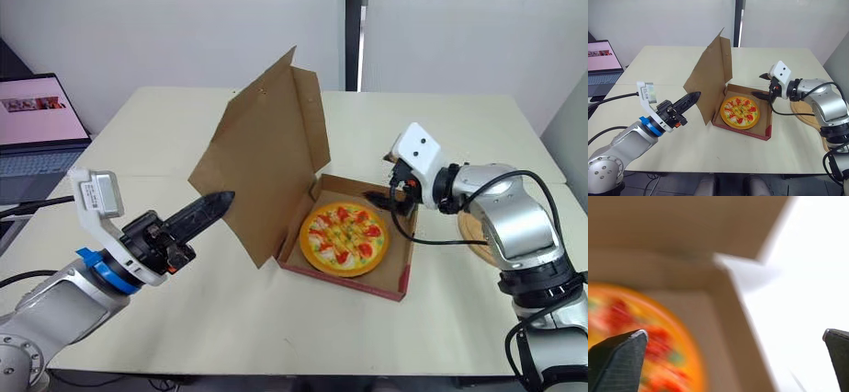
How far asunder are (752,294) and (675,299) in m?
0.091

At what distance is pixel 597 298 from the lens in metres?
0.228

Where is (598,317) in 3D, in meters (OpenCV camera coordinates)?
(-0.100, 0.019, 0.220)

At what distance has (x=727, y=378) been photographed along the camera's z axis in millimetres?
234

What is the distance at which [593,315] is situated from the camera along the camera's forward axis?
0.720 ft

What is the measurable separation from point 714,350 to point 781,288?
0.439ft

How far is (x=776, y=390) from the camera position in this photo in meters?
0.195

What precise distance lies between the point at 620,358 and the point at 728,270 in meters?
0.192

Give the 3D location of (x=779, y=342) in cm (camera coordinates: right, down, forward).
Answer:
(6.3, 5.1, 27.5)

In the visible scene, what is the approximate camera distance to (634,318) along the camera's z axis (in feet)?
0.741

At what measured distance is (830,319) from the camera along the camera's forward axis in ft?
1.080

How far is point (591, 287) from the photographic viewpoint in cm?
23.3

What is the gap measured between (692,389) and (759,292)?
0.495 ft

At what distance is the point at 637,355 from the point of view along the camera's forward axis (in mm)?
90

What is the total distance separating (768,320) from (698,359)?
0.102 meters

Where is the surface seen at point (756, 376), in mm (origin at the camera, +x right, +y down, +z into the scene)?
(32, 68, 216)

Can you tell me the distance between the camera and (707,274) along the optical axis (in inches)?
10.61
